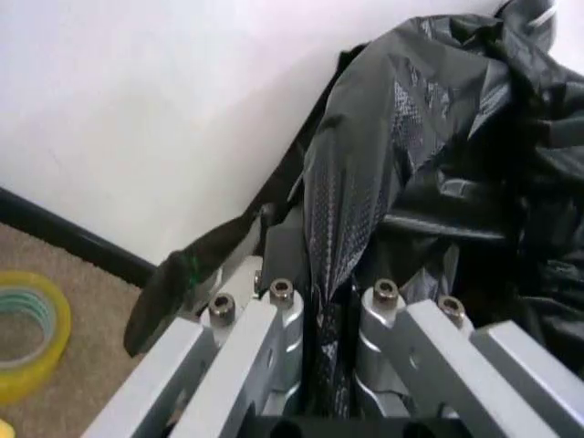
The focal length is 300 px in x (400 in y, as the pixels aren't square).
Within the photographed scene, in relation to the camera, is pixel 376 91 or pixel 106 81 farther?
pixel 106 81

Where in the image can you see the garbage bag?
(365, 182)

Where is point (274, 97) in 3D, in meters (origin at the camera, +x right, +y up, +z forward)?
(-0.022, 0.120, 0.386)

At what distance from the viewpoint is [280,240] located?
10.9cm

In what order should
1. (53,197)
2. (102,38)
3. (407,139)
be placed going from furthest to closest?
(53,197), (102,38), (407,139)

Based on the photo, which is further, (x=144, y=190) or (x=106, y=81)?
(x=144, y=190)

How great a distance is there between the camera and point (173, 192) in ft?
1.466

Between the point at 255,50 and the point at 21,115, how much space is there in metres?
0.303

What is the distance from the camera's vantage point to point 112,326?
48.3 cm

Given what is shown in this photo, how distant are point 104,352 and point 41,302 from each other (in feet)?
0.337

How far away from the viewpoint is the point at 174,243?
49.8cm

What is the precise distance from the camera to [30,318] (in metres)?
0.410

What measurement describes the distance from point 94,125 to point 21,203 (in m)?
0.168

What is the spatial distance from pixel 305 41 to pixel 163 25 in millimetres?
163

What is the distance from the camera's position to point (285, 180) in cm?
38.5

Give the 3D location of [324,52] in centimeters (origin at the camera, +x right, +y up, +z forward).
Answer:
(4.1, 15.4, 36.3)

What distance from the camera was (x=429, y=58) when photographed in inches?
5.20

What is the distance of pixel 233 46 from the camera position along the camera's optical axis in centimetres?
35.1
